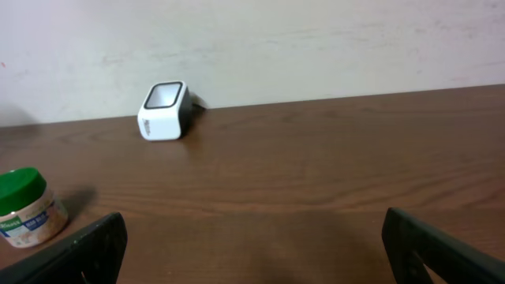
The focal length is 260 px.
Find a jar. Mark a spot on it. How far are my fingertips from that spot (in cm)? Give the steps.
Where the fingertips would meet: pixel (249, 235), depth: about 9.5 cm
Jar: pixel (34, 215), depth: about 30.4 cm
Ahead = object depth - fingertip depth = 30.4 - 9.5 = 20.9 cm
Right of the fingertips: about -25.9 cm
Down from the fingertips: about 5.5 cm
Total distance = sqrt(ahead^2 + right^2 + down^2) = sqrt(20.9^2 + (-25.9)^2 + 5.5^2) = 33.7 cm
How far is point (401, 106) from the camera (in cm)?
50.5
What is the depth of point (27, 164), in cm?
51.6
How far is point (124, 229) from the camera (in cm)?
9.5
